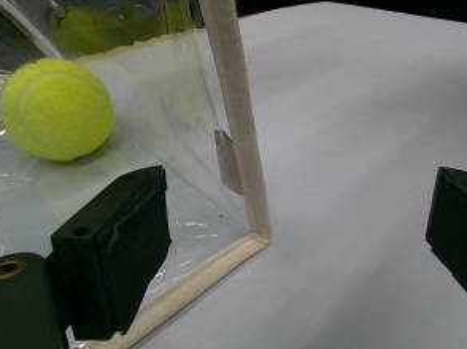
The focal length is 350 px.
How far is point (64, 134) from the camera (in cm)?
22.0
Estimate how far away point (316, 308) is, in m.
0.15
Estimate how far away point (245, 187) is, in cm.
16.4
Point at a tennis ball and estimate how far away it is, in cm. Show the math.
Location: (56, 108)
Edges: (39, 59), (72, 159)
Apparent size = √((72 - 39)² + (159 - 59)²) = 105 px
Physical size ≈ 6.5 cm
Distance = focal length × physical size / apparent size = 350 × 6.5 / 105 = 21.7 cm
